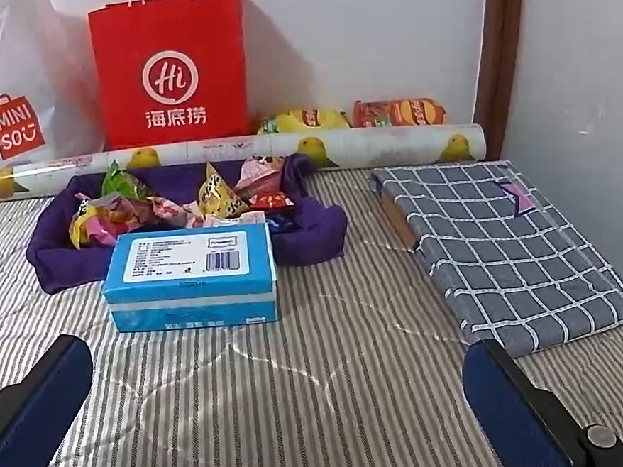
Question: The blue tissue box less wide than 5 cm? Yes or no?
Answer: no

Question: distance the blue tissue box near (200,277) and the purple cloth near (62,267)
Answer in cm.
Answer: 18.3 cm

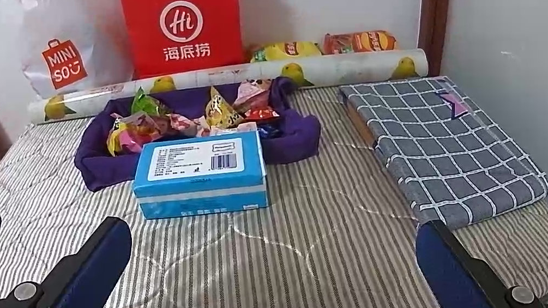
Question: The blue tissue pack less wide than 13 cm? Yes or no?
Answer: yes

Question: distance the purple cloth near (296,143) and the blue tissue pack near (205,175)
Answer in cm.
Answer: 14.3 cm

